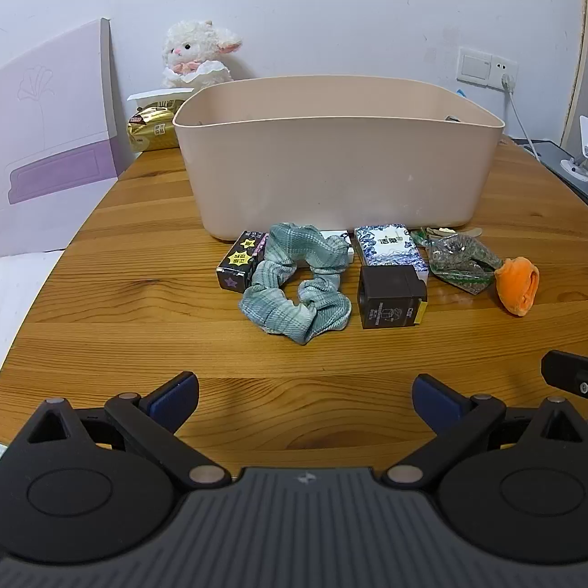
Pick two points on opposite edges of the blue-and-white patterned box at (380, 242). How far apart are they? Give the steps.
Actual size ≈ 5.7 cm
Endpoints: (355, 235), (420, 255)
Size in the image = √((420 - 355)² + (255 - 235)²) = 68 px
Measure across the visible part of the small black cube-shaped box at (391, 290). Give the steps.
Actual size ≈ 4.3 cm
Endpoints: (391, 265), (392, 326)
Size in the image = √((392 - 391)² + (326 - 265)²) = 61 px
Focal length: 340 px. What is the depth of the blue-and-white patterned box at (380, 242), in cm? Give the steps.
Distance = focal length · actual size / size in the image = 340 · 5.7 / 68 = 28.5 cm
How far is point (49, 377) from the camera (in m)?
0.201
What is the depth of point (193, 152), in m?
0.230
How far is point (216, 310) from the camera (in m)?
0.250
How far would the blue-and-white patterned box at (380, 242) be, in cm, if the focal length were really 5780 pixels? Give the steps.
Distance = focal length · actual size / size in the image = 5780 · 5.7 / 68 = 484.5 cm
